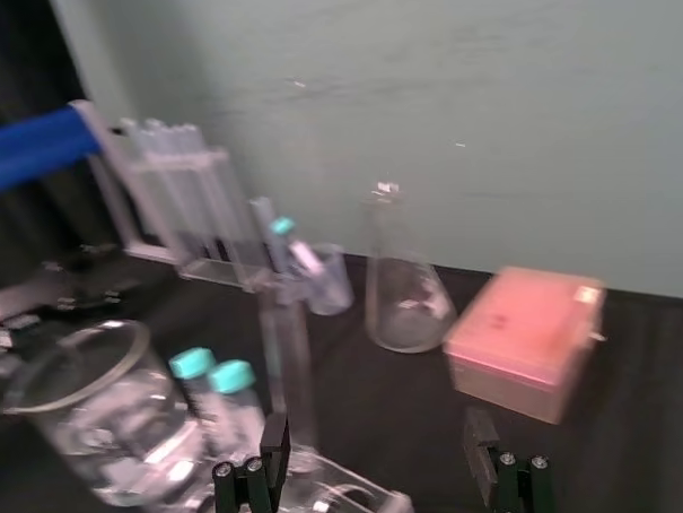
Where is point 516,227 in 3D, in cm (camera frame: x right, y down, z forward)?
(28.0, -4.6, 70.7)

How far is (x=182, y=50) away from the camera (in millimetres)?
934

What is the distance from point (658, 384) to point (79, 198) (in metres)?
0.969

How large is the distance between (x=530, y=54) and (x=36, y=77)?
106.4 centimetres

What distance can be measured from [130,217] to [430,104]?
18.92 inches

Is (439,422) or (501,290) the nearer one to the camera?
(439,422)

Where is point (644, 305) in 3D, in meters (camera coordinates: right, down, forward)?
(0.264, 0.043, 0.379)

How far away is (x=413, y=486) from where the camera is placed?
0.932ft

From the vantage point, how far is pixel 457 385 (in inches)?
13.07

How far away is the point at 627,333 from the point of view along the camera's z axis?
1.168ft

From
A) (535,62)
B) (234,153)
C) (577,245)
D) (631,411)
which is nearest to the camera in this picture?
(631,411)

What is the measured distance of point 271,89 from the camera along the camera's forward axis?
0.852m

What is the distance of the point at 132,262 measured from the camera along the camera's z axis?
2.213 feet

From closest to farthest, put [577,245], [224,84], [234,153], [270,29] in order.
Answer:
1. [577,245]
2. [270,29]
3. [224,84]
4. [234,153]

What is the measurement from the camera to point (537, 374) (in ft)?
0.927

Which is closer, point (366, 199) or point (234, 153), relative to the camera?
point (366, 199)

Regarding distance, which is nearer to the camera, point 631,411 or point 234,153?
point 631,411

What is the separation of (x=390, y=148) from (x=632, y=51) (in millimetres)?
366

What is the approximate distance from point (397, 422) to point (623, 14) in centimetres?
51.9

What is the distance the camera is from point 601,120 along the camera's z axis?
1.860 ft

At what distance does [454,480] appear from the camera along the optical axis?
28.1 cm

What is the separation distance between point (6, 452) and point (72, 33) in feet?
3.568

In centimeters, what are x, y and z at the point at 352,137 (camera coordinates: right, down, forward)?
(2.0, -21.3, 80.0)
